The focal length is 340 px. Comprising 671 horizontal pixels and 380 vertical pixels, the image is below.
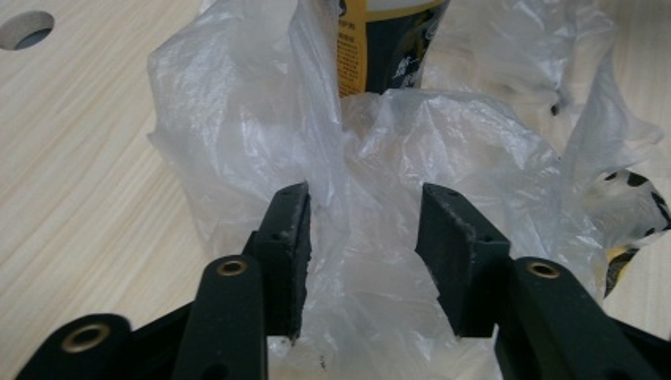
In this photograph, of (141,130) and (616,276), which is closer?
(616,276)

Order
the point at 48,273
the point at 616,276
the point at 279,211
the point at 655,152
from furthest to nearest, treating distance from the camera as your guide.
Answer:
the point at 655,152 > the point at 48,273 > the point at 616,276 > the point at 279,211

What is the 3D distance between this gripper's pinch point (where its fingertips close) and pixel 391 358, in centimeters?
9.2

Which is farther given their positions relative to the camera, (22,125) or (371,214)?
(22,125)

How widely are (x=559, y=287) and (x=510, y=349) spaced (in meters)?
0.02

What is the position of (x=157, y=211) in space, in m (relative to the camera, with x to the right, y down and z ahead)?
(-0.111, 0.013, 0.214)

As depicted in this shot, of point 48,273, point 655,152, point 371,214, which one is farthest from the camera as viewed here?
point 655,152

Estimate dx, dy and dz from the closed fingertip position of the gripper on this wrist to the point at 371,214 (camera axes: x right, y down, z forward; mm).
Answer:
(5, 3, 31)

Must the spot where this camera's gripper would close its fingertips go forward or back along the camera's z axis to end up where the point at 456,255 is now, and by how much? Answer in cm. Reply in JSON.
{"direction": "back", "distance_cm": 3.3}

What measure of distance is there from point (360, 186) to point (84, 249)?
0.18 m

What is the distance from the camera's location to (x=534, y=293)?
0.06m

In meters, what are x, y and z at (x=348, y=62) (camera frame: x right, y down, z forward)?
(0.006, -0.055, 0.148)

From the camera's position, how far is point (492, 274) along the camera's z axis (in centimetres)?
7.4

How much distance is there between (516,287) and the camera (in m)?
0.07

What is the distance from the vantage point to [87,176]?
0.23 m

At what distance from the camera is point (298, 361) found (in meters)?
0.17

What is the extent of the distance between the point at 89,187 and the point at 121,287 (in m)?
0.07

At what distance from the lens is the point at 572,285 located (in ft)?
0.21

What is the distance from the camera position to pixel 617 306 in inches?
7.15

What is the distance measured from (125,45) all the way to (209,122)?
195 mm

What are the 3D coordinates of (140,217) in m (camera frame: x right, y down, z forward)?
(-0.122, 0.017, 0.212)

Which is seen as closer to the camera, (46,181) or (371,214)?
(371,214)

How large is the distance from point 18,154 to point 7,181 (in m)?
0.02

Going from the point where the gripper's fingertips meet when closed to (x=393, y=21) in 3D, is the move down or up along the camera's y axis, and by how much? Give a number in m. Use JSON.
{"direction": "up", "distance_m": 0.071}

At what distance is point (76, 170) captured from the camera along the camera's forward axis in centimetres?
22.9

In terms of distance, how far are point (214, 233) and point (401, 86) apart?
5.19 inches

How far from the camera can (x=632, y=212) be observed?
0.15m
